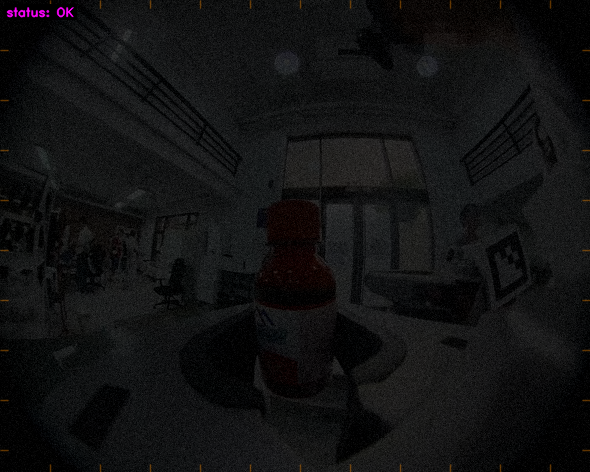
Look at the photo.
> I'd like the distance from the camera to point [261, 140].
approx. 3.45 m
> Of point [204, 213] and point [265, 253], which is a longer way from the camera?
point [204, 213]
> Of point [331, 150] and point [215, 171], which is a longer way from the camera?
point [331, 150]
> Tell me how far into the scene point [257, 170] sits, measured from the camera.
approx. 3.29 m
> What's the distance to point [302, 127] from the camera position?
approx. 3.24 m
